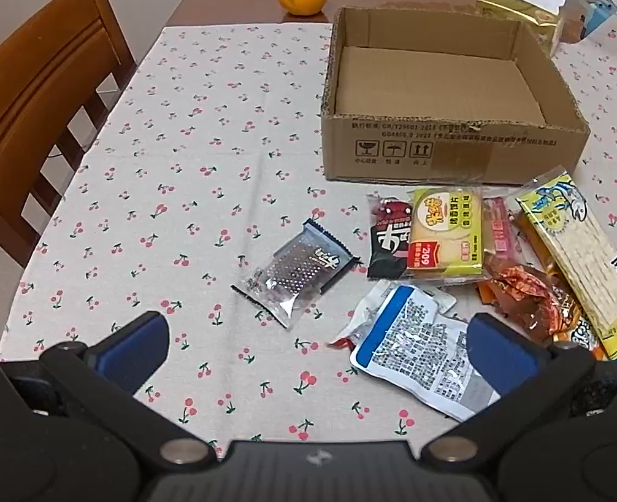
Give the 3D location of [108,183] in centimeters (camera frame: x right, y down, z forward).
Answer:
(-20.8, -6.7, 43.8)

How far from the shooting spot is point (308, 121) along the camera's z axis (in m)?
0.485

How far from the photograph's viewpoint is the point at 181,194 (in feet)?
1.398

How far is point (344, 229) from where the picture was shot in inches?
15.53

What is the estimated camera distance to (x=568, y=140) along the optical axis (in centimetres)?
35.9

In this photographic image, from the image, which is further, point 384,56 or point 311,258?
point 384,56

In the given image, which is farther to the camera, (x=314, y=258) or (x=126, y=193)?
(x=126, y=193)

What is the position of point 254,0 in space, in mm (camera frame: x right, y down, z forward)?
(-94, -422, 688)

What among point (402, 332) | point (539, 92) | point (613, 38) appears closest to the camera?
point (402, 332)

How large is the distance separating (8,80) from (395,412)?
1.749ft

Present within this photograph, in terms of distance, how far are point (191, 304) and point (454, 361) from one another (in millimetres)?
204

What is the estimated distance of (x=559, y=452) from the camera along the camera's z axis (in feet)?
0.183

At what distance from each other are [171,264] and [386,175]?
0.210 meters

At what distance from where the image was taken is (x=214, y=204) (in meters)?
0.416

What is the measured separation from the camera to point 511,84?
1.648 feet

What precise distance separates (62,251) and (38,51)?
0.949 ft

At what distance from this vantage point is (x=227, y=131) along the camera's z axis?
479mm

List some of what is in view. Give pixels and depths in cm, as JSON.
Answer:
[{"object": "silver-black packet", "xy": [297, 275], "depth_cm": 34.9}, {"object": "white-blue pouch", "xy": [416, 348], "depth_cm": 30.3}, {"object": "long yellow fish-strip pack", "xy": [585, 259], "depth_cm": 32.5}, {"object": "yellow cracker pack", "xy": [447, 232], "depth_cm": 33.7}, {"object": "empty cardboard box", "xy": [453, 91], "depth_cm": 49.5}]
